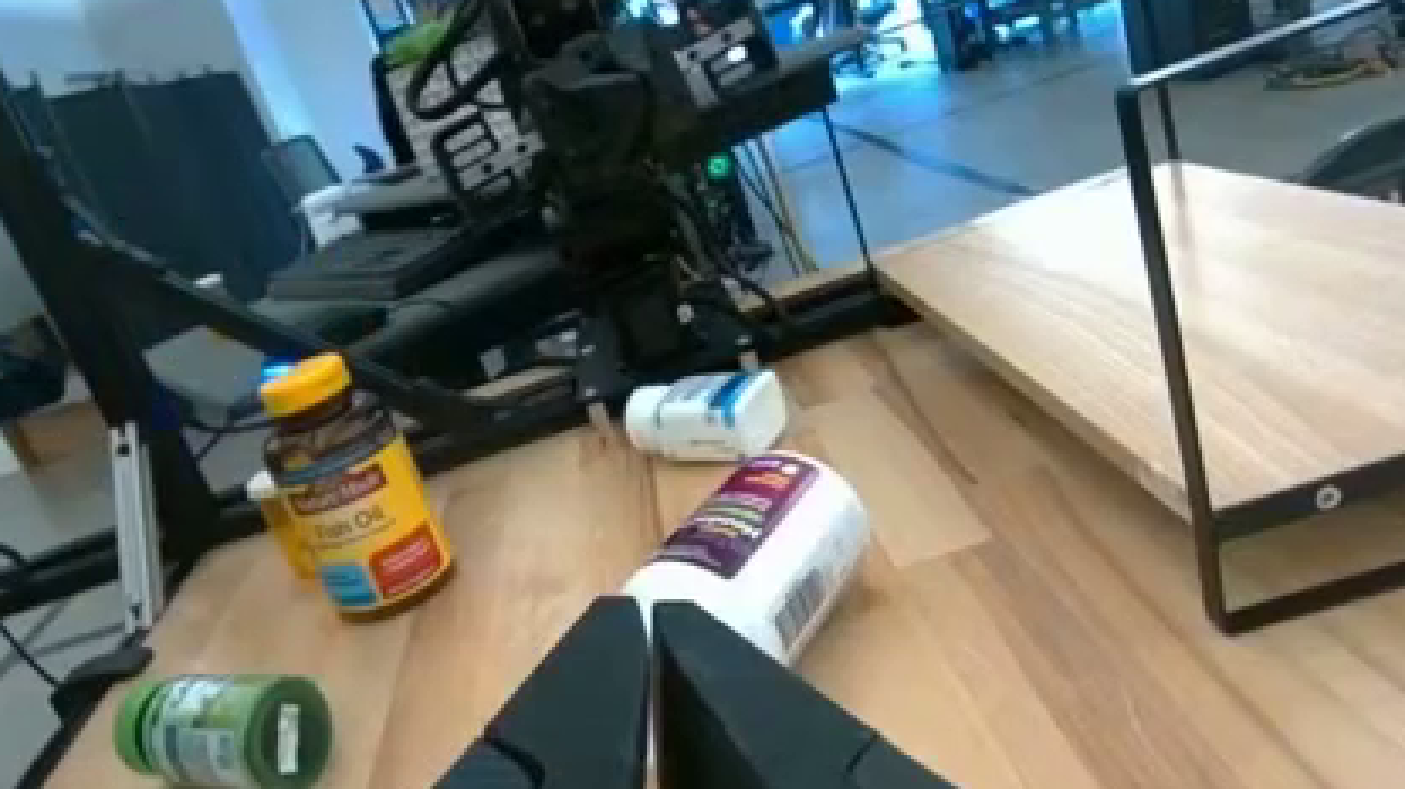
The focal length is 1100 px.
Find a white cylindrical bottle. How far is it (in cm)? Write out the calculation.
Pixel: (712, 414)
Edges: (628, 416), (787, 416)
Span in pixels = 787 - 628 = 159 px
Actual span ≈ 9.1 cm
Distance = focal length × actual span / span in pixels = 1100 × 9.1 / 159 = 63.0 cm
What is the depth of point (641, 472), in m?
0.653
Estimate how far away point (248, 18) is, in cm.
438.0
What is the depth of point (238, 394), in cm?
92.8
